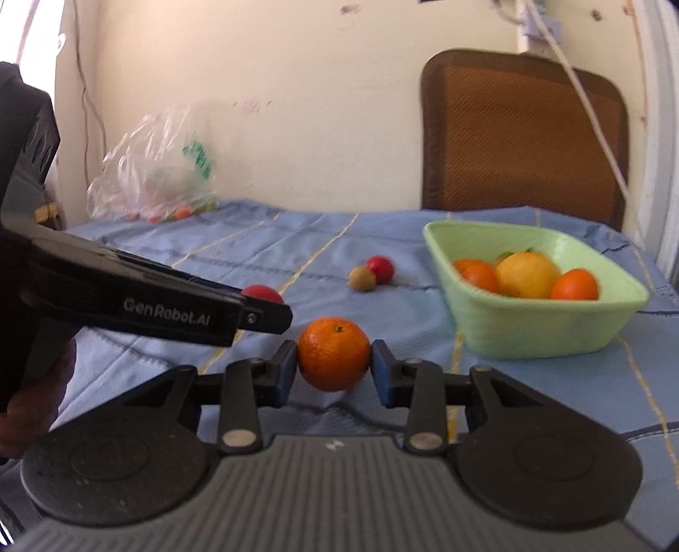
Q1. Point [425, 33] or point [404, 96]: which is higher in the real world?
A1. Point [425, 33] is higher.

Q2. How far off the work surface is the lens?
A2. The camera is at 0.130 m.

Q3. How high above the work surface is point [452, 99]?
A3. It's 0.204 m up.

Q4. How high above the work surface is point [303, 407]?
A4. Its height is 0.000 m.

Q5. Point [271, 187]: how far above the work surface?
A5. Its height is 0.045 m.

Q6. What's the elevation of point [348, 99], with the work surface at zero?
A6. Its height is 0.204 m.

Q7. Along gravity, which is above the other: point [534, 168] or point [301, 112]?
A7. It's point [301, 112].

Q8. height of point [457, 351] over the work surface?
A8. It's 0.000 m up.

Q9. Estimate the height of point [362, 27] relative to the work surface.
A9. Its height is 0.340 m.

